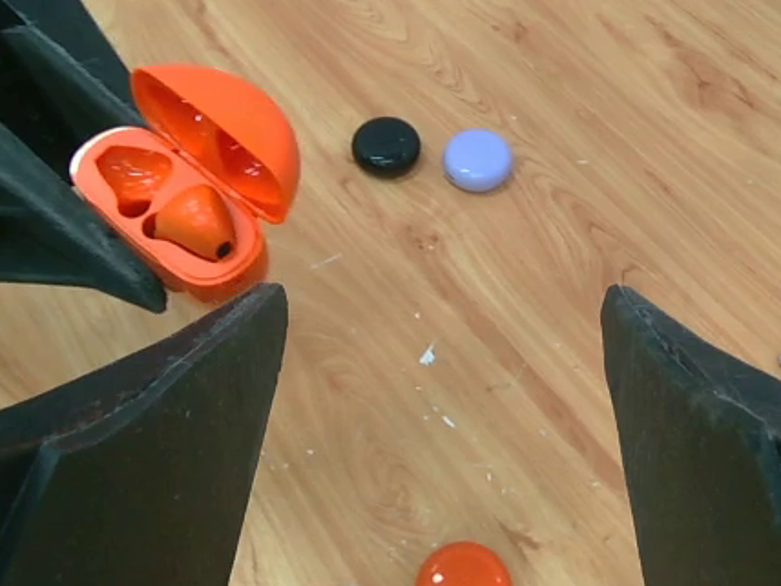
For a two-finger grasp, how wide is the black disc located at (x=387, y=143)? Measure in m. about 0.047 m
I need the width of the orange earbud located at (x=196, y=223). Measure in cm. about 1.5 cm
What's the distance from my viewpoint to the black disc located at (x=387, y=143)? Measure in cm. about 50.1 cm
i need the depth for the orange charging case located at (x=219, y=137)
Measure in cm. about 15.0 cm
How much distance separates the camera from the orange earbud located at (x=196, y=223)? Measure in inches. about 5.7 in
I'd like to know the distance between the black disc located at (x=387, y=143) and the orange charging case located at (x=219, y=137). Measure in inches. about 13.9 in
